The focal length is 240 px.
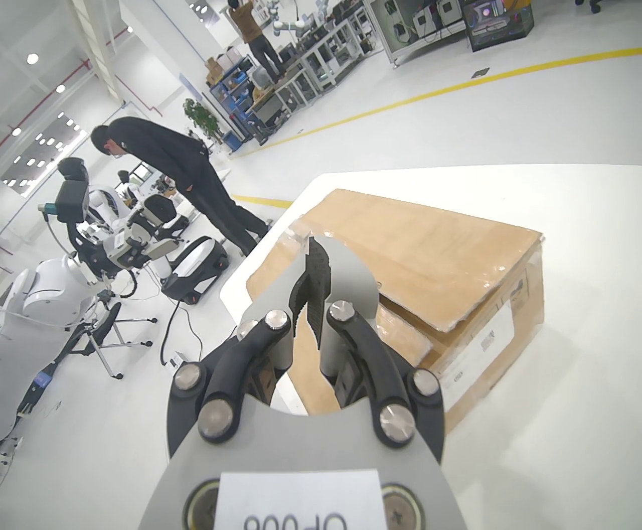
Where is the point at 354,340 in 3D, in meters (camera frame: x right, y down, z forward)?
(0.015, 0.027, 0.079)

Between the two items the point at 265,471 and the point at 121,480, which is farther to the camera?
the point at 121,480

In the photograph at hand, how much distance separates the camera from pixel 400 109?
2.252m

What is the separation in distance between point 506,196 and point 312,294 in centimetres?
44.8

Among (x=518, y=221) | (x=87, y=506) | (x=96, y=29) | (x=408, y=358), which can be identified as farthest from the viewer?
(x=96, y=29)

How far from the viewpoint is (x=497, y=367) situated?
23.7cm

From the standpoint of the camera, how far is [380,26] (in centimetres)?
284.3

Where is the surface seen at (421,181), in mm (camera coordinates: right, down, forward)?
(261, -179, 541)

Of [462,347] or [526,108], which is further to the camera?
[526,108]

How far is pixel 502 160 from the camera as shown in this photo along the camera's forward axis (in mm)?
1181

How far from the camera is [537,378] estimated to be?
23.9 cm

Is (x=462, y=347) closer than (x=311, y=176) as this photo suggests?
Yes

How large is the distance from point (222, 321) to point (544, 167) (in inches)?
77.09

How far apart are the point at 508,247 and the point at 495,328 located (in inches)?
2.76

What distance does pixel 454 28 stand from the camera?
91.03 inches

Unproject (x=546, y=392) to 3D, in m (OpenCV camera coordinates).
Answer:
(0.252, 0.139, 0.227)

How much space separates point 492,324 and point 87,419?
11.606 feet

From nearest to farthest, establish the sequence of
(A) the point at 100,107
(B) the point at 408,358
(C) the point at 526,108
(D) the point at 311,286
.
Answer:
(D) the point at 311,286 → (B) the point at 408,358 → (C) the point at 526,108 → (A) the point at 100,107

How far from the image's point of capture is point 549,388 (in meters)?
0.227

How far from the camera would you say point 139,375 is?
2.186 m

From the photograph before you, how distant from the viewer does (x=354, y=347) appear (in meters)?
0.078

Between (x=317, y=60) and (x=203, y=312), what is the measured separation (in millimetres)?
5004

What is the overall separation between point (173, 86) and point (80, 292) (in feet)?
24.188
